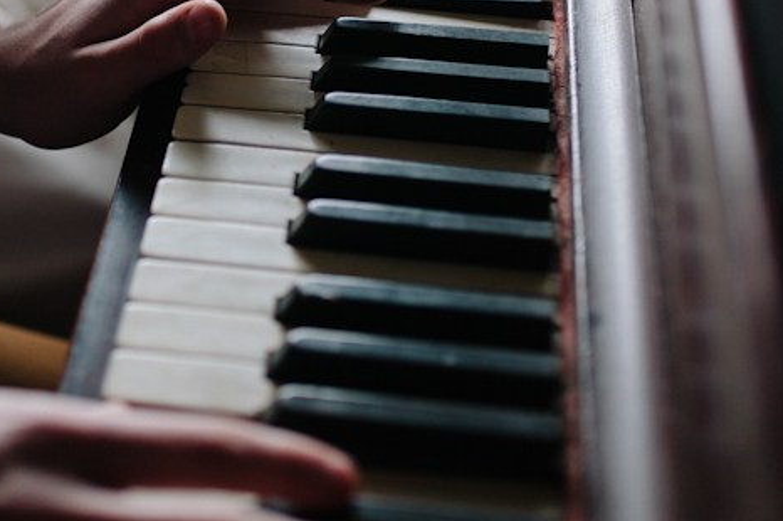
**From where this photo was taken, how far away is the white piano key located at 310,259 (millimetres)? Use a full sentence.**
From where the picture was taken, the white piano key located at 310,259 is about 522 millimetres away.

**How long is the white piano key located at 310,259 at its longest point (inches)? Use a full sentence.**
The actual length of the white piano key located at 310,259 is close to 5.6 inches.

